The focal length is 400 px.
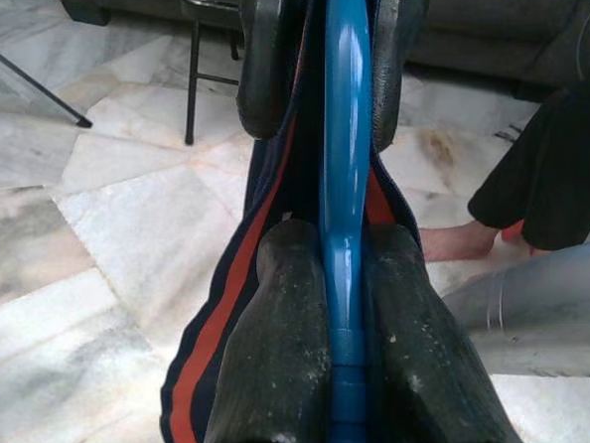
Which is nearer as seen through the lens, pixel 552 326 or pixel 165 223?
pixel 552 326

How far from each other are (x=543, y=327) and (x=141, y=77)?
1.281 metres

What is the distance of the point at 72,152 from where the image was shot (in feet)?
3.488

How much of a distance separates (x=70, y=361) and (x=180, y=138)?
624mm

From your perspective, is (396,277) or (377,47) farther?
(377,47)

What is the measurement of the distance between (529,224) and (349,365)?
0.765m

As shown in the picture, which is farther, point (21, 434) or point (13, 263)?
point (13, 263)

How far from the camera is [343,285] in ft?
0.249

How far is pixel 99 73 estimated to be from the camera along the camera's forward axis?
124.7 cm

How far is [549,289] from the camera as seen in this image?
29.6cm

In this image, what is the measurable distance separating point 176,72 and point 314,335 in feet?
4.494

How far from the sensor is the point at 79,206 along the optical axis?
97.0cm

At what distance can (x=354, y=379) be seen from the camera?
0.069 m

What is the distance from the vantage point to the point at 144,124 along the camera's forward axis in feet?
3.739

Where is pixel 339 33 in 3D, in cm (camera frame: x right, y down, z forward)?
(0.8, -3.5, 7.4)

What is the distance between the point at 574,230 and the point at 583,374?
44.5 centimetres

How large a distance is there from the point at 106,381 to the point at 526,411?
84.5cm

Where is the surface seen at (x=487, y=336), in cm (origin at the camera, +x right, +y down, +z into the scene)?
(17.2, 10.3, 34.9)

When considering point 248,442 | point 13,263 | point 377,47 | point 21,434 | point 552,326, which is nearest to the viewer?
point 248,442

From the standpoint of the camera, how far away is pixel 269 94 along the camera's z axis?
9.8cm

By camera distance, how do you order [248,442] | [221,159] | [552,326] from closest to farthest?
1. [248,442]
2. [552,326]
3. [221,159]

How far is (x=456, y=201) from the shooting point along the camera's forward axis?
1.078 metres

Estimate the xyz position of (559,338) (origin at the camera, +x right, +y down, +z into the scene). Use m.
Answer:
(0.198, 0.087, 0.290)
